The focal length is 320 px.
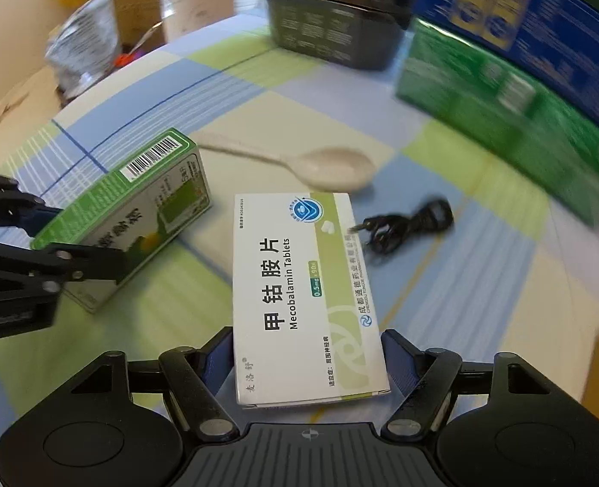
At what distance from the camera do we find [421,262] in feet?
0.53

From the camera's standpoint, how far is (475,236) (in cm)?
17.6

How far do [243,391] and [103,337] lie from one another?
0.08m

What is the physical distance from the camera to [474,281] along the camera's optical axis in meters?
0.16

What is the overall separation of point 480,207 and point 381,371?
0.476ft

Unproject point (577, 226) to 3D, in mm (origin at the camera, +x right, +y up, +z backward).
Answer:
(236, 18, -195)

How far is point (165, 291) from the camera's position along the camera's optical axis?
0.468ft

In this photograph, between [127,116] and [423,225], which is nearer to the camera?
[423,225]

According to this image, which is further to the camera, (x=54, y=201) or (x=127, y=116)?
(x=127, y=116)

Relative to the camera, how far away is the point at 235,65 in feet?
0.85

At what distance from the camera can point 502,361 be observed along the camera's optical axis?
0.07 metres

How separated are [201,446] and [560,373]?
0.19 m

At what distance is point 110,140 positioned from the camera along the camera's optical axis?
7.78 inches

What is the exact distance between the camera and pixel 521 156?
0.690 ft

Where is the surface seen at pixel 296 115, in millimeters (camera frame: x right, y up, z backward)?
(-3, 93, -220)

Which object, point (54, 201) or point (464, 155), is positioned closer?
point (54, 201)

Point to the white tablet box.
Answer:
(306, 295)

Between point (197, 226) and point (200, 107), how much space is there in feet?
0.37
